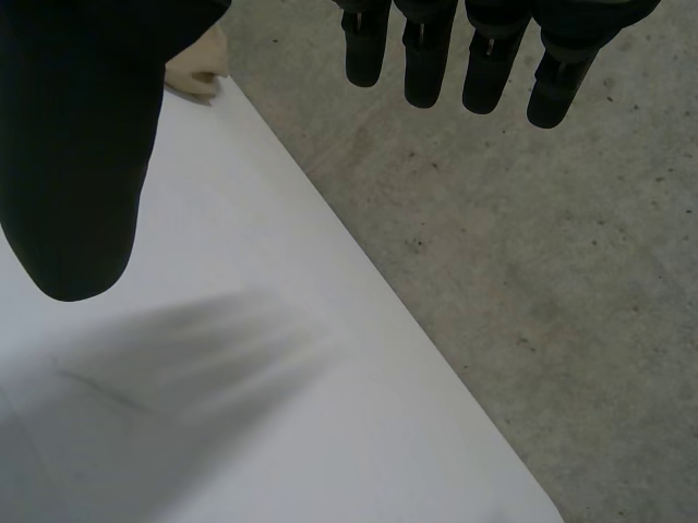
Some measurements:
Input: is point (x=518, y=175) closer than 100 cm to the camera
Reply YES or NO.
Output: YES.
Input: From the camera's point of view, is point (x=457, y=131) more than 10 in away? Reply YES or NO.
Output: YES.
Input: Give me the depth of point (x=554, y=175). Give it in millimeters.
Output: 586 mm.
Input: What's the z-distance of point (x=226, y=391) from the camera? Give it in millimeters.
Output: 252 mm.
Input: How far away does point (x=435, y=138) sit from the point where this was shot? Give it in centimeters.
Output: 64.1 cm.
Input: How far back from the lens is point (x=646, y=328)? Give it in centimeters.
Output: 55.7 cm.
